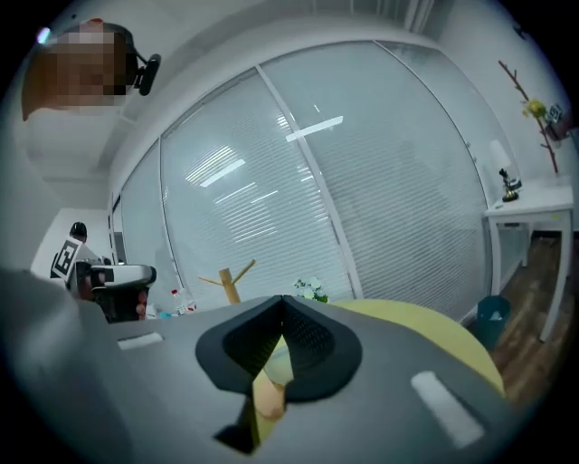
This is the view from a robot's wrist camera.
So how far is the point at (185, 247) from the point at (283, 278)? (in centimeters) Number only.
69.7
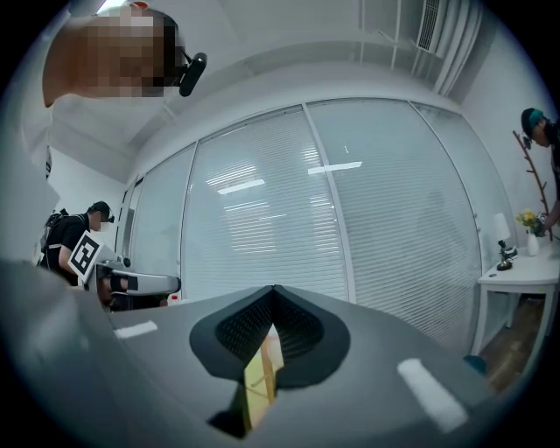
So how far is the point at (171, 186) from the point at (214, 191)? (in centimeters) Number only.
62.2
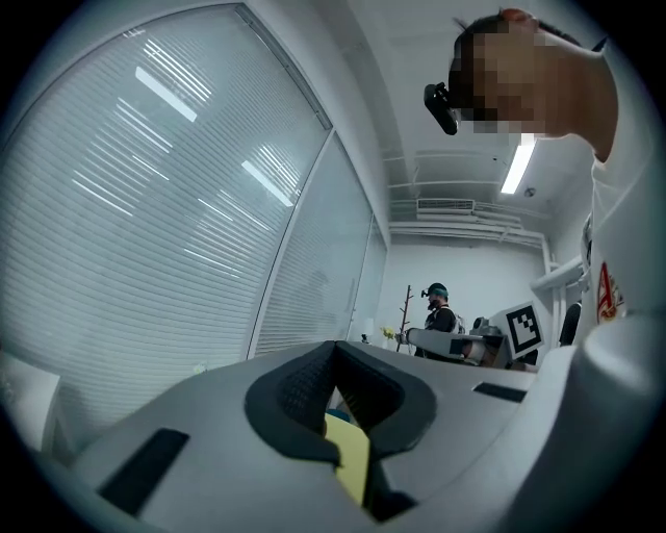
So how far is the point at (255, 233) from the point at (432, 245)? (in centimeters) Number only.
285.8
